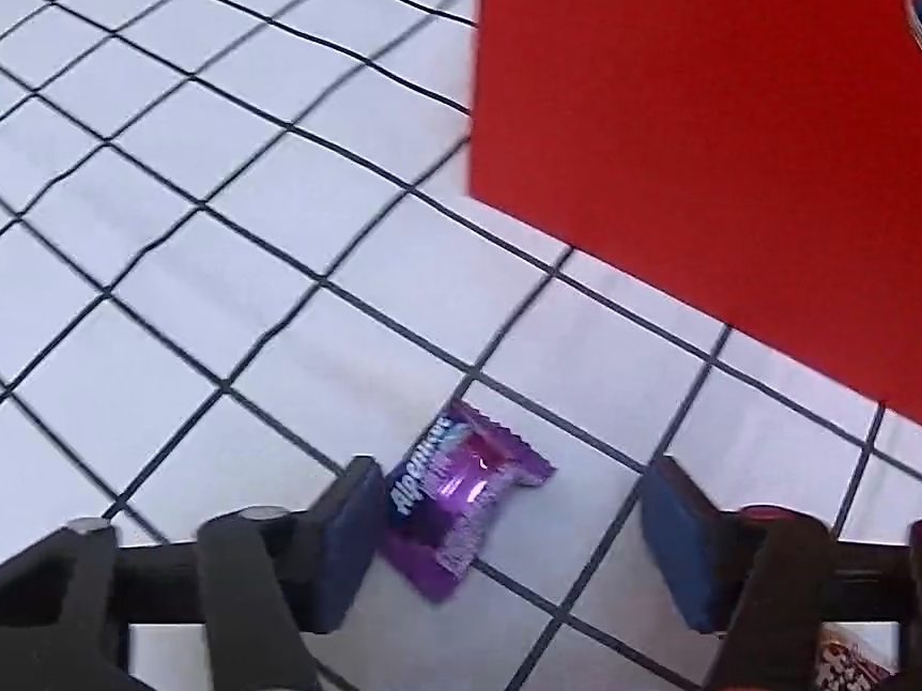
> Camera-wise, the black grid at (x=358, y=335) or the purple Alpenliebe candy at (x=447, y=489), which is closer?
The purple Alpenliebe candy is closest.
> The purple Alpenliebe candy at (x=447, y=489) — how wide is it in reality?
Something like 2.2 cm.
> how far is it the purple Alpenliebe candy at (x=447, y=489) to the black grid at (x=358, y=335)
Around 4.6 cm, point to point.
